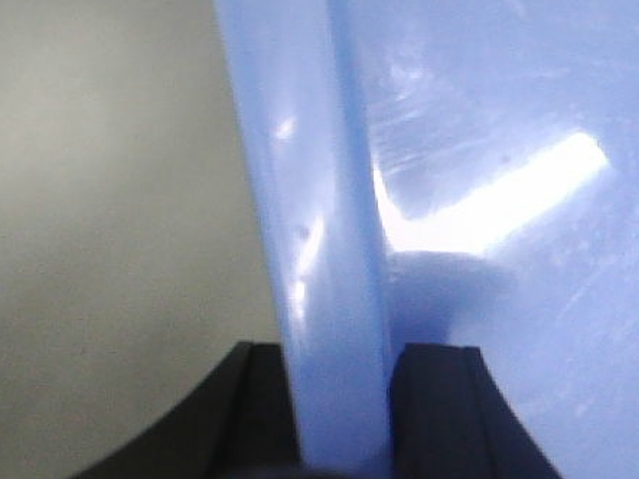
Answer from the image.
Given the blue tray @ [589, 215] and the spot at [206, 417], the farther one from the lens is the blue tray @ [589, 215].
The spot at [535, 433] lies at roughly 15.1cm from the camera.
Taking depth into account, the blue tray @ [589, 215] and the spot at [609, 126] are 1.7cm apart.
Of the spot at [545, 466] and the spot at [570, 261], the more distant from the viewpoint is the spot at [570, 261].
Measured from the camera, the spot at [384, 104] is 12.9cm away.
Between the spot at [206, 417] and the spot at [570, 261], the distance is 8.3cm.
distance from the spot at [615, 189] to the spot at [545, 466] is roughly 7.1cm
